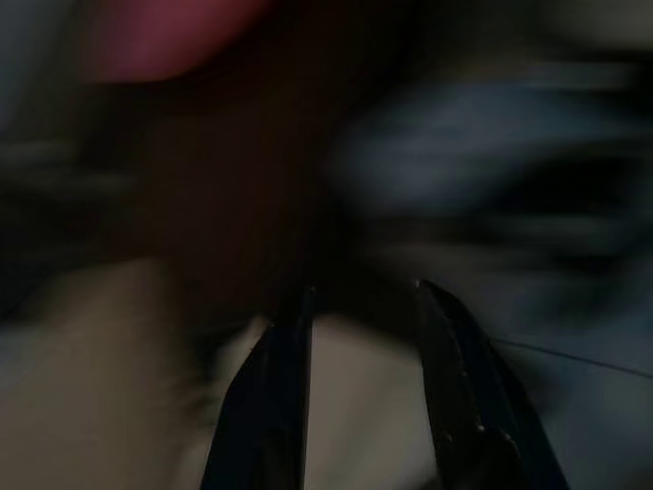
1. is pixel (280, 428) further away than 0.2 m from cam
No.
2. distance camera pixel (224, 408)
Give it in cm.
7.1 cm.
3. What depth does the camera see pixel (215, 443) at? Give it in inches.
2.6 in.
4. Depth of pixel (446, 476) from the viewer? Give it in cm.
7.6 cm.
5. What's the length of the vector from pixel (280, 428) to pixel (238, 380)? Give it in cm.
1.3 cm.
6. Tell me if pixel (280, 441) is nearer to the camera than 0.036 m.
No.
